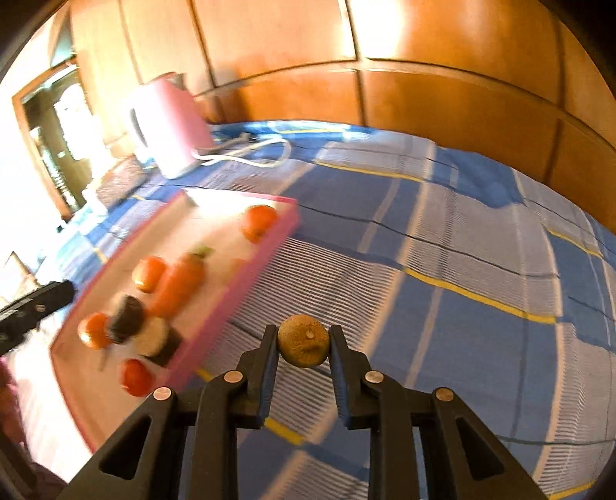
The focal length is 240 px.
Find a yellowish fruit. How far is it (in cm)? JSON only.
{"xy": [302, 337], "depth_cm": 10.7}
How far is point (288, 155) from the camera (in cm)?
37.2
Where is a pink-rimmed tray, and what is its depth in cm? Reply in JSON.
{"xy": [200, 215], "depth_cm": 29.4}
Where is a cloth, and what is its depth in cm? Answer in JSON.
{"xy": [452, 268], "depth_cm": 18.5}
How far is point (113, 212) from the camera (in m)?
0.446
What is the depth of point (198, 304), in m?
0.196
